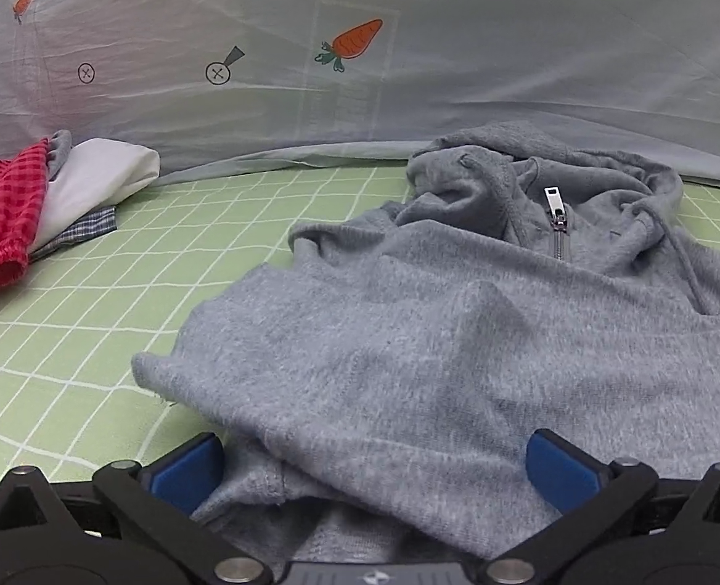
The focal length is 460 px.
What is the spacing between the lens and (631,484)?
3.02 inches

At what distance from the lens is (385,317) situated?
17.6 centimetres

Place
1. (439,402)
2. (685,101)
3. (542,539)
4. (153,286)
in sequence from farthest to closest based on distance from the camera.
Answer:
(685,101) > (153,286) > (439,402) > (542,539)

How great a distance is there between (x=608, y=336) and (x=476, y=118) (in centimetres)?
32.0

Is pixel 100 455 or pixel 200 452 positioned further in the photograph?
pixel 100 455

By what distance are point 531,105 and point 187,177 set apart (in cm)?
37.2

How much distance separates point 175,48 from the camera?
0.41 m

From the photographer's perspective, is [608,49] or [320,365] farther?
[608,49]

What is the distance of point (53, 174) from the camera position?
1.260 feet

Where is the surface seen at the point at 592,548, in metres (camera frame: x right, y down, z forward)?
(0.039, 0.042, 0.061)

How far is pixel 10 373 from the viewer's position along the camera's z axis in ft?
0.73

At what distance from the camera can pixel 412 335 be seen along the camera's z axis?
0.525 ft

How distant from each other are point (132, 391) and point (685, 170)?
0.51 meters

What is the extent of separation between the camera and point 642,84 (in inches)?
14.55

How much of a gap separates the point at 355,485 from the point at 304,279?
11.9 centimetres

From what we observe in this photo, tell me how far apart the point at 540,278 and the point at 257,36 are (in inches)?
14.33

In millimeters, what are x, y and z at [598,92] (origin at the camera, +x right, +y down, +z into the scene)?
(237, -207, 389)

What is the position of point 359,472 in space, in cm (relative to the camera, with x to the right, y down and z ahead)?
(0.0, 4.6, 11.2)

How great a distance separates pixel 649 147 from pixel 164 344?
46.9 centimetres

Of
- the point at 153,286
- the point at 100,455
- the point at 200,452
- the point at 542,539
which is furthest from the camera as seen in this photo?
the point at 153,286

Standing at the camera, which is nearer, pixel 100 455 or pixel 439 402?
pixel 439 402

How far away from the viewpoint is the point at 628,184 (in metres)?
0.33

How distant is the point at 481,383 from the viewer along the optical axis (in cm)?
15.0
